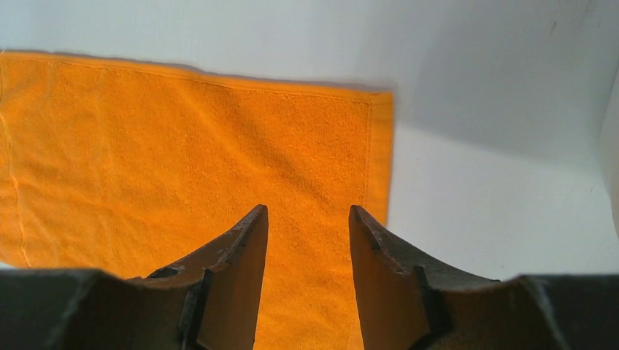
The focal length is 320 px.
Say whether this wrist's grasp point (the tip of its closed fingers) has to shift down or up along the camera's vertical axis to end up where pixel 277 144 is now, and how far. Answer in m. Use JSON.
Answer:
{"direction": "up", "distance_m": 0.039}

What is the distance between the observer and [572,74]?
0.159 meters

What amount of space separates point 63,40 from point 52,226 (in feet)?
0.630

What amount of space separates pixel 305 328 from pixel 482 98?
0.204 meters

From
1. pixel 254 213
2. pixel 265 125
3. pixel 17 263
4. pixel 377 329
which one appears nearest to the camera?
pixel 377 329

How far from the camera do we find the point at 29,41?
294 mm

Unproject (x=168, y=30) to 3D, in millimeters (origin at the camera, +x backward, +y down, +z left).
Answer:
(-239, -111, 110)

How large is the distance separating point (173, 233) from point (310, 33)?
7.89 inches

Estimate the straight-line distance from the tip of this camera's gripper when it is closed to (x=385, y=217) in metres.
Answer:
0.077

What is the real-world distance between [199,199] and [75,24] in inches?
7.45

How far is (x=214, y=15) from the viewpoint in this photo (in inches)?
8.77

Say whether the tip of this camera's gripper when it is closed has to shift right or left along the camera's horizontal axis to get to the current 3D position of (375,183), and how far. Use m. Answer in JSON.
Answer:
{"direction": "right", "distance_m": 0.043}

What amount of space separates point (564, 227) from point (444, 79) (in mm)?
106

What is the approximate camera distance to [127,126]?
269 mm

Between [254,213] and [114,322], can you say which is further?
[254,213]

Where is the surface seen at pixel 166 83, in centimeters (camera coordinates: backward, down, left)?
(-24.7, -7.2, 11.5)

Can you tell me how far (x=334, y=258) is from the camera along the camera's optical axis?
0.225m

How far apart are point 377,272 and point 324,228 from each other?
138 mm

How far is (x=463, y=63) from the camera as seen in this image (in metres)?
0.175

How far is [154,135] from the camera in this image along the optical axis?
0.855ft

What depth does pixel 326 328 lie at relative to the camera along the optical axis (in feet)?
0.785

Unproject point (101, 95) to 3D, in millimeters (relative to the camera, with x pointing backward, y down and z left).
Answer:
(-273, -69, 184)

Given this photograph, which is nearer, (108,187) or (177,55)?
(177,55)

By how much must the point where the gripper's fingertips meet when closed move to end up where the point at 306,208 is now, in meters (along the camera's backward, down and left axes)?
(-0.076, 0.007, 0.003)

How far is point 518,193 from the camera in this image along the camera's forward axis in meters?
0.177

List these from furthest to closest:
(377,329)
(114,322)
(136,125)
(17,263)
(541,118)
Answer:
(17,263)
(136,125)
(541,118)
(377,329)
(114,322)
